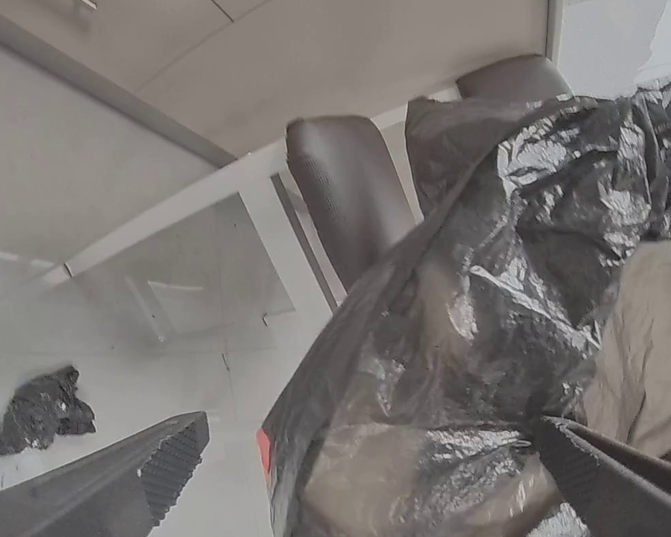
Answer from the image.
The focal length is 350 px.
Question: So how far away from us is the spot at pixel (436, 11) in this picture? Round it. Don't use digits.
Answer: forty-two centimetres

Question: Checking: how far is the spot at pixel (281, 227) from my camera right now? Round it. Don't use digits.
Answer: thirty-three centimetres

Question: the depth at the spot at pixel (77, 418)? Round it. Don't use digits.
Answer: thirty-seven centimetres

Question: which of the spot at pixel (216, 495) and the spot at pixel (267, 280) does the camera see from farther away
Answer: the spot at pixel (267, 280)

